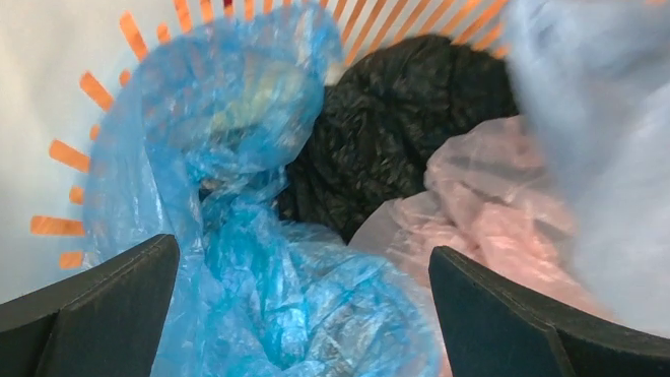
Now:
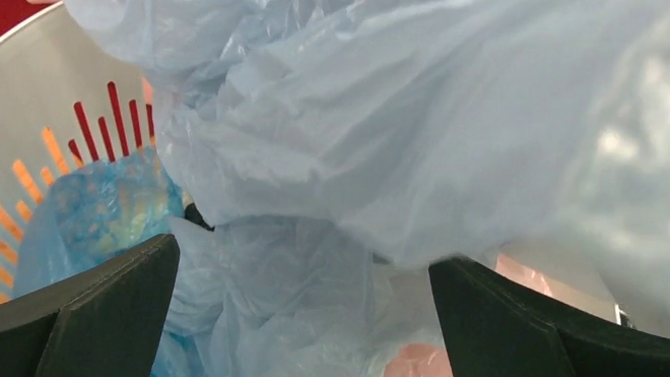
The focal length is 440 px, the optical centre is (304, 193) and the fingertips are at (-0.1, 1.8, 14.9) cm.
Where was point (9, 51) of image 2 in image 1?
out of view
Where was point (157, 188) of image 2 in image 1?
[293, 63]
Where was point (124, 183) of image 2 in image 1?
[253, 52]
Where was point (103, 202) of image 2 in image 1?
[220, 77]
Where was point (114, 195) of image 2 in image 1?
[236, 69]
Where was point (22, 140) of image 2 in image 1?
out of view
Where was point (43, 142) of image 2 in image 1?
out of view
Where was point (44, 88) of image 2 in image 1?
out of view
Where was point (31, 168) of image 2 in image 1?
[144, 22]
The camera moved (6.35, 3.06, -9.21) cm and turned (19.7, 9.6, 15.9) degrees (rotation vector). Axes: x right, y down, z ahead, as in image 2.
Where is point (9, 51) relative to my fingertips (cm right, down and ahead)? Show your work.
Same point in image 1: out of view, so can't triangulate
Depth by eye ~ 21.3 cm
Right of the camera ~ -14.5 cm
Down from the camera ~ -7.0 cm
Offset = (right, down, depth) - fingertips = (-14.5, -7.0, 21.3) - (-0.1, 1.8, 14.9) = (-14.4, -8.8, 6.4) cm
Is that point where the fingertips would close? no
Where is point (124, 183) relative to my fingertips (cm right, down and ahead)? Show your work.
Same point in image 1: (253, 52)
Lens distortion: small
Corrected for the turn = (253, 52) rotated by (-19.7, -9.6, -15.9) degrees = (164, 233)
Shift in y = 233 - 183 = 50 px
Pixels from centre = 233 - 193 = 40 px
Depth = (focal length * move down - pixels from centre * move ahead) / shift = (440 * 3.06 - 40 * (-9.21)) / 50 = (1346.4 - (-368.4)) / 50 = 1714.8 / 50 = 34.3 cm
Right of the camera = (x - centre x) * depth / focal length = (124 - 304) * 34.3 / 440 = -14.0 cm
Down from the camera = (y - centre y) * depth / focal length = (183 - 193) * 34.3 / 440 = -0.8 cm
Offset = (right, down, depth) - fingertips = (-14.0, -0.8, 34.3) - (-0.1, 1.8, 14.9) = (-13.9, -2.6, 19.4) cm
Is that point where the fingertips would close? no
